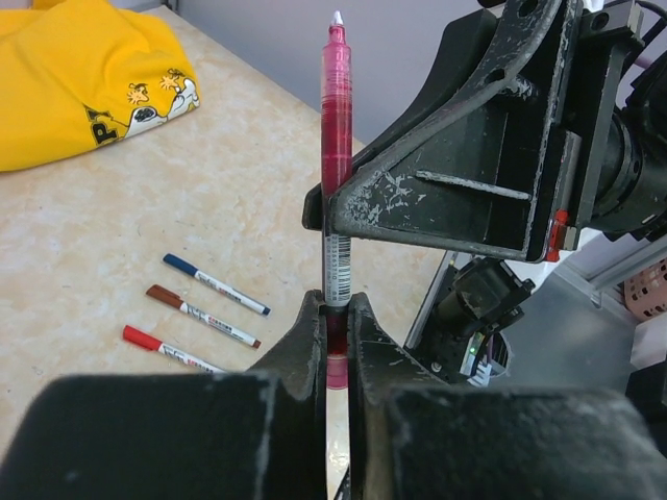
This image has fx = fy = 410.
Depth-wise, the surface at (190,131) or the surface at (624,302): which comes first?
Answer:
surface at (190,131)
Any idea how far the surface at (466,380) is from the surface at (436,309) in cm? Just the number.
Answer:
10
depth of the surface at (436,309)
Answer in cm. Just the number.
Answer:
59
what is distance of the surface at (385,346) to the camera
Answer in cm. Just the number.
Answer:
9
Please determine how far apart the surface at (385,346) and the surface at (190,131) are. Answer in cm. Just the number.
Answer:
62
What depth does the camera see the surface at (466,380) at in cm? Just the number.
Answer:
54
